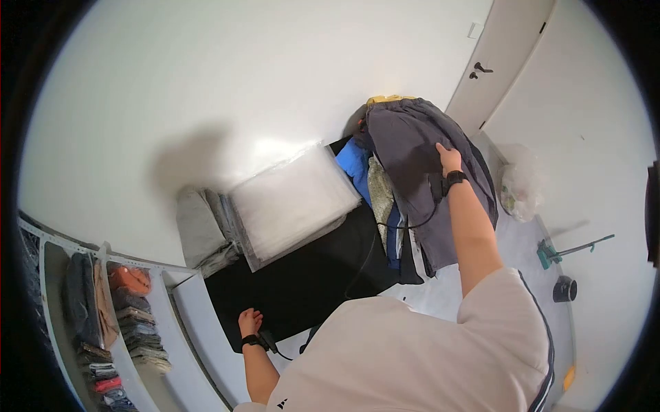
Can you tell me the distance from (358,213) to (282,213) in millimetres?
275

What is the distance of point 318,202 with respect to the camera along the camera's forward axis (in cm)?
74.8

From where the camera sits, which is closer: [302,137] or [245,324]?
[245,324]

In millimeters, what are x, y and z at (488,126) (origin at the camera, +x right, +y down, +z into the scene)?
(1514, -902, 1646)

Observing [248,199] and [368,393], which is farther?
[248,199]

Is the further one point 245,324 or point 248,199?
point 248,199

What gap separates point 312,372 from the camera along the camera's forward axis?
0.660 ft

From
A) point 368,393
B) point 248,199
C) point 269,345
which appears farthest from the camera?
point 248,199

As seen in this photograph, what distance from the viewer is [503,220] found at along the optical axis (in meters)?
1.565

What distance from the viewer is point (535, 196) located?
1215mm

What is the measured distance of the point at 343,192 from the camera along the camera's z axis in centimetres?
76.4

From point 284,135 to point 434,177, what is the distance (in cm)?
56.6

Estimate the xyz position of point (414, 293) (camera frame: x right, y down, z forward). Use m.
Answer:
(0.520, 0.564, 1.368)

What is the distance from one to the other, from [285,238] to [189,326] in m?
1.193

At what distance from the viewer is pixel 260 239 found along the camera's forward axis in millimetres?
705

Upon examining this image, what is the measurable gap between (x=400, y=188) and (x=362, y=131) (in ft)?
1.041

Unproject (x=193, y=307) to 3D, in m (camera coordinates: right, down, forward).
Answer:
(-0.996, 0.632, 1.061)

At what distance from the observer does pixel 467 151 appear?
0.541m

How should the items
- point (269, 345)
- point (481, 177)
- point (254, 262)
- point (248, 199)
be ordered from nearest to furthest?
1. point (269, 345)
2. point (481, 177)
3. point (254, 262)
4. point (248, 199)

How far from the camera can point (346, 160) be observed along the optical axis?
31.67 inches

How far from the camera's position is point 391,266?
2.273 ft

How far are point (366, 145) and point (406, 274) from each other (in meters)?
0.505

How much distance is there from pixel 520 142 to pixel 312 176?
191.1 centimetres
